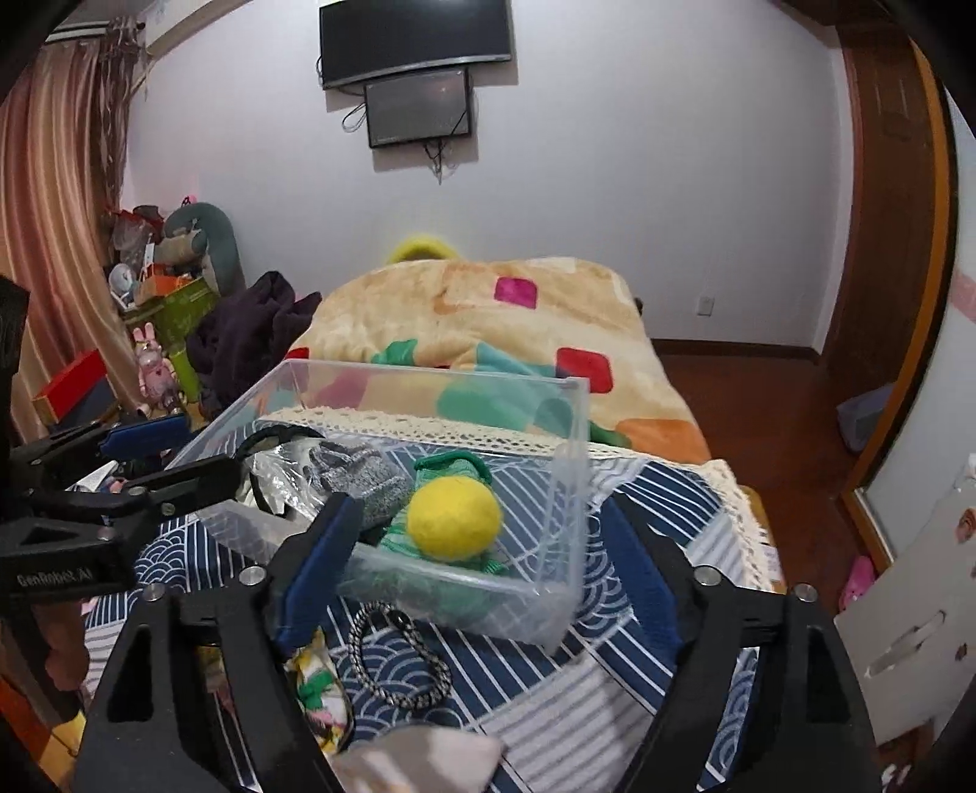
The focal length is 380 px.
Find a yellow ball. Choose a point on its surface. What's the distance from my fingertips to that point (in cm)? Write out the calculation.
Where the fingertips would meet: pixel (479, 508), depth: about 12.9 cm
Yellow ball: pixel (452, 516), depth: about 17.2 cm
Ahead = object depth - fingertip depth = 17.2 - 12.9 = 4.3 cm
Right of the fingertips: about -1.2 cm
Down from the fingertips: about 1.6 cm
Straight-line distance = sqrt(ahead^2 + right^2 + down^2) = sqrt(4.3^2 + (-1.2)^2 + 1.6^2) = 4.7 cm
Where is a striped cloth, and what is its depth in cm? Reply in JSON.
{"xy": [571, 714], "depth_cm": 13.4}
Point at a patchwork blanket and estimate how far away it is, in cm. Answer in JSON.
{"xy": [543, 318], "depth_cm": 64.0}
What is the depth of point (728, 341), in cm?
155.6
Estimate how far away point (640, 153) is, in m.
1.121
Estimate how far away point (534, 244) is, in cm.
139.6
